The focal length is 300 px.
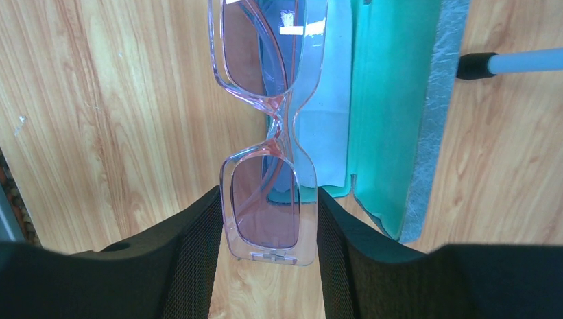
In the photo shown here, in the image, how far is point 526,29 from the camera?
0.750ft

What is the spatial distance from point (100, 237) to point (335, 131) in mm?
203

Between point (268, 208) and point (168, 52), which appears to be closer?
point (268, 208)

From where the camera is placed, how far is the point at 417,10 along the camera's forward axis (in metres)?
0.14

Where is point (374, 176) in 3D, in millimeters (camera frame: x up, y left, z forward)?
(-12, -66, 211)

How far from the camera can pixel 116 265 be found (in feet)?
0.17

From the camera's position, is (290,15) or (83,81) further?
(83,81)

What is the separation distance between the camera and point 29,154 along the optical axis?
0.20 metres

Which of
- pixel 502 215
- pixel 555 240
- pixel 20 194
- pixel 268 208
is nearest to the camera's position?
pixel 268 208

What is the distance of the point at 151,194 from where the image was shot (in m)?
0.23

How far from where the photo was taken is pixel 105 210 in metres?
0.23

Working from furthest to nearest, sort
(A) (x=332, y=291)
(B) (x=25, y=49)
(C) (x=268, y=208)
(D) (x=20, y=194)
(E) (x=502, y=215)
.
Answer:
(E) (x=502, y=215) → (D) (x=20, y=194) → (B) (x=25, y=49) → (C) (x=268, y=208) → (A) (x=332, y=291)

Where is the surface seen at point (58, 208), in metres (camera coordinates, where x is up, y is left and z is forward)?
(-0.036, 0.166, 0.218)

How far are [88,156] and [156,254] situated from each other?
17.7cm

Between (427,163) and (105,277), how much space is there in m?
0.16

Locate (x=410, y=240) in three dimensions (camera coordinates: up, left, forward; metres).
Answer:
(-0.050, -0.080, 0.182)

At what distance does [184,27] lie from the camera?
18.5cm

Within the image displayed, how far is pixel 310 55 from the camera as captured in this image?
0.11 metres

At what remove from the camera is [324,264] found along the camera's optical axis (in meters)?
0.11

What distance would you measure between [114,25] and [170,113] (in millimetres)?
62

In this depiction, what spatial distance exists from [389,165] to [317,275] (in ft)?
0.53

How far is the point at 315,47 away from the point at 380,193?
0.12 metres

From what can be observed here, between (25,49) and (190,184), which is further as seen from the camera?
(190,184)
